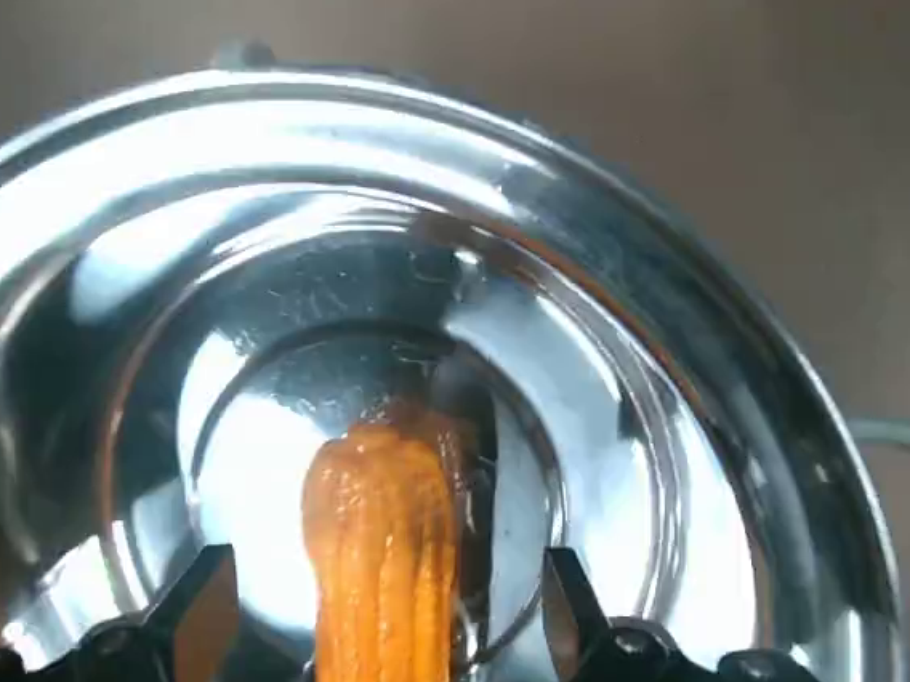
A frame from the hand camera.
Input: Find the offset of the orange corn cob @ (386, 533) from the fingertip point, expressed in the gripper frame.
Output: 0.1 inches left / 0.0 inches up / 0.6 inches forward.
